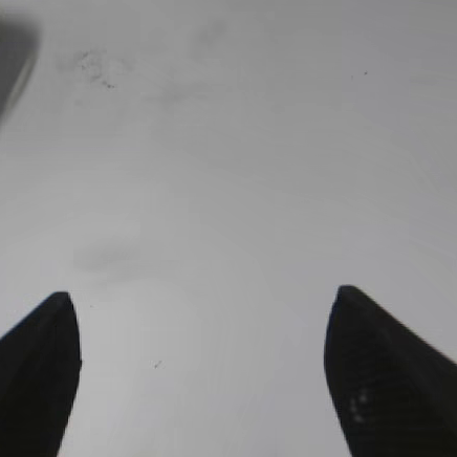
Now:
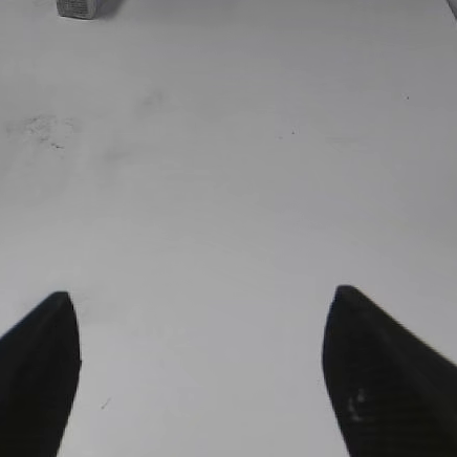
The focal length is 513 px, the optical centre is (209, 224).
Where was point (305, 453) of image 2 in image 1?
hidden
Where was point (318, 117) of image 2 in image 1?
[396, 57]
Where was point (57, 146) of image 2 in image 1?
[110, 85]
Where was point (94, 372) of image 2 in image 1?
[146, 329]
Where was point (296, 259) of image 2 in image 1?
[361, 220]
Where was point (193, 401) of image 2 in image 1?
[245, 366]
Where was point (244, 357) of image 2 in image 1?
[300, 324]
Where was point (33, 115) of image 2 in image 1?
[85, 50]
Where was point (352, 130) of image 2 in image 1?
[435, 72]
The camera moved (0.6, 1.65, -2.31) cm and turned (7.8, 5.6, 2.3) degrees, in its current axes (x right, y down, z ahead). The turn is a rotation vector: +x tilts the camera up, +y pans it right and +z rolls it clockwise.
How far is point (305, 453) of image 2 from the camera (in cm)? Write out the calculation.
In image 1: hidden, so can't triangulate
Estimated depth ≈ 29.6 cm
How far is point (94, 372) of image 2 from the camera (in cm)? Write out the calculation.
In image 1: (146, 329)
Lens distortion: small
With the camera's turn undone = (146, 329) rotated by (-7.8, -5.6, -2.3) degrees = (97, 411)
Parallax in y = 411 - 372 = 39 px
Pixels from centre = 411 - 224 = 187 px
Depth = (focal length * move down - pixels from centre * move ahead) / parallax = (513 * 1.65 - 187 * (-2.31)) / 39 = (846.45 - (-431.97)) / 39 = 1278.42 / 39 = 32.8 cm
